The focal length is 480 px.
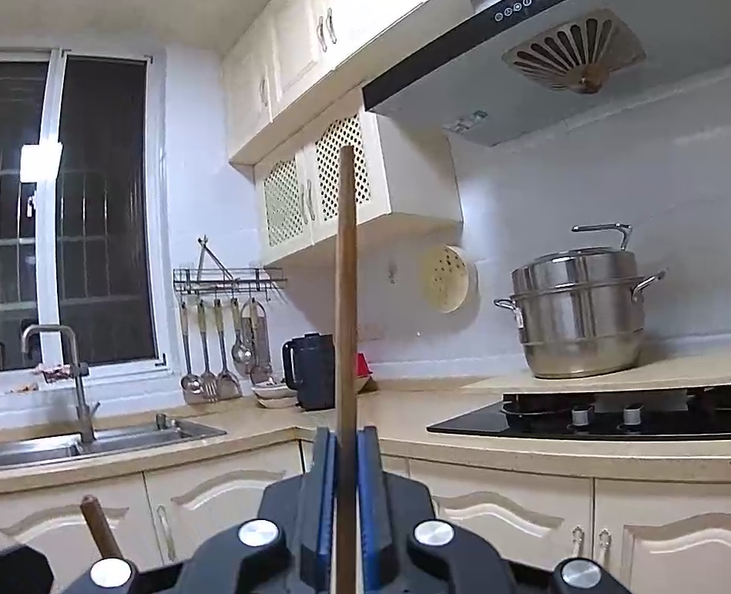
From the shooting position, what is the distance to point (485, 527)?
0.774 metres

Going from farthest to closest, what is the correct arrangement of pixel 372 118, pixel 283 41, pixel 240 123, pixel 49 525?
1. pixel 240 123
2. pixel 283 41
3. pixel 372 118
4. pixel 49 525

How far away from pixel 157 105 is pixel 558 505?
195.2 cm

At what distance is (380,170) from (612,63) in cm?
70.9

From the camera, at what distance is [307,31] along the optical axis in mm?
1386

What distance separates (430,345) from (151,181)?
123.7 centimetres

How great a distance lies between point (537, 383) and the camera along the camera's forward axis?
2.915ft

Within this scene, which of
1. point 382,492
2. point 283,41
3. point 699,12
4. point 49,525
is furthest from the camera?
point 283,41

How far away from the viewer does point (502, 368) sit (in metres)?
1.424

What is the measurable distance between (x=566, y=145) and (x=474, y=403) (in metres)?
0.759

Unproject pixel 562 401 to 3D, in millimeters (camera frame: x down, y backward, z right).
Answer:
(199, -853, 384)

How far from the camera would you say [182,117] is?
1.765 meters

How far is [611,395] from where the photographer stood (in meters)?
0.741

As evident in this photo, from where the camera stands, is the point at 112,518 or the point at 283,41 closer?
the point at 112,518

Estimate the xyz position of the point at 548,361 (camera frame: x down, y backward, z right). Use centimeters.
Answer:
(12.8, -91.1, 37.3)

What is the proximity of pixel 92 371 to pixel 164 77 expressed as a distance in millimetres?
1234

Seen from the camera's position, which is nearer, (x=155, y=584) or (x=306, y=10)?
(x=155, y=584)

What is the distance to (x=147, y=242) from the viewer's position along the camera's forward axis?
1681mm

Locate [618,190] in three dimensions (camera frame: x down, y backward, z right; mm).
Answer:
(-286, -1109, 669)

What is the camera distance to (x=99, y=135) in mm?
1612

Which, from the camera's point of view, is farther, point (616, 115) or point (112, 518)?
point (616, 115)

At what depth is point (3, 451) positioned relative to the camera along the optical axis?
1.018 meters

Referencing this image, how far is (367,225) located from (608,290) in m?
0.776
